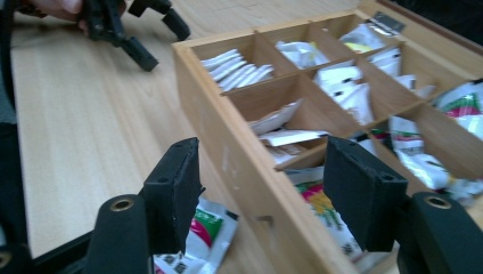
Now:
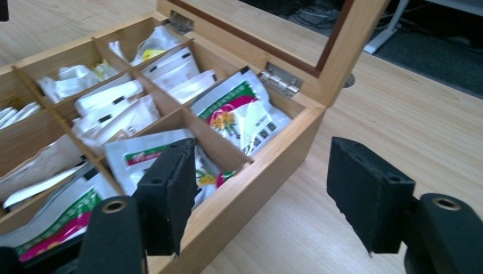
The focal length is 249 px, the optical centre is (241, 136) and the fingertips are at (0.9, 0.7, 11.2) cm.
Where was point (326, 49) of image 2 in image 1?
out of view
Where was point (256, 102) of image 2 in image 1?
[482, 116]
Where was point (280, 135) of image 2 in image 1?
out of view
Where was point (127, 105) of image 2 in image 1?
[353, 87]
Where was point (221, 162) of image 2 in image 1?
[453, 166]
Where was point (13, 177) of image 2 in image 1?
[262, 123]
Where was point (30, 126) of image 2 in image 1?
[282, 83]
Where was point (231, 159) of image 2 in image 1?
[475, 165]
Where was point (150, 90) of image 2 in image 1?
[370, 79]
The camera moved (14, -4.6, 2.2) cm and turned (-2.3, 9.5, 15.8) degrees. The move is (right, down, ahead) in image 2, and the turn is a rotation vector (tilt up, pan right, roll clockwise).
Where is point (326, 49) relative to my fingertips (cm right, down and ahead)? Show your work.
Match in image 1: out of view, so can't triangulate
Depth by eye ≈ 18.2 cm
Right of the camera ≈ 6.3 cm
Down from the camera ≈ -6.5 cm
From the fingertips = (right, down, depth) - fingertips = (6.3, -6.5, 18.2) - (0.9, 0.7, 11.2) = (5.4, -7.2, 7.0) cm
Would closing now pinch that exact spot? no
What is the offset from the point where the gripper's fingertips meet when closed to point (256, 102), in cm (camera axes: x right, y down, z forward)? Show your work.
Match in image 1: (482, 116)
Lens distortion: small
Without the rotation = (482, 116) rotated by (2.3, -9.5, -15.8) degrees = (401, 57)
Shift in x = 401 - 256 = 145 px
Pixels from centre = 401 - 241 = 160 px
Depth = (focal length × move right - pixels from centre × move ahead) / shift = (249 × 14 - 160 × 2.2) / 145 = (3486 - 352) / 145 = 3134 / 145 = 21.6 cm
Right of the camera = (x - centre x) × depth / focal length = (256 - 241) × 21.6 / 249 = 1.3 cm
Down from the camera = (y - centre y) × depth / focal length = (102 - 136) × 21.6 / 249 = -2.9 cm
From the fingertips = (right, down, depth) - fingertips = (1.3, -2.9, 21.6) - (0.9, 0.7, 11.2) = (0.4, -3.6, 10.4) cm
Would closing now pinch that exact spot? no
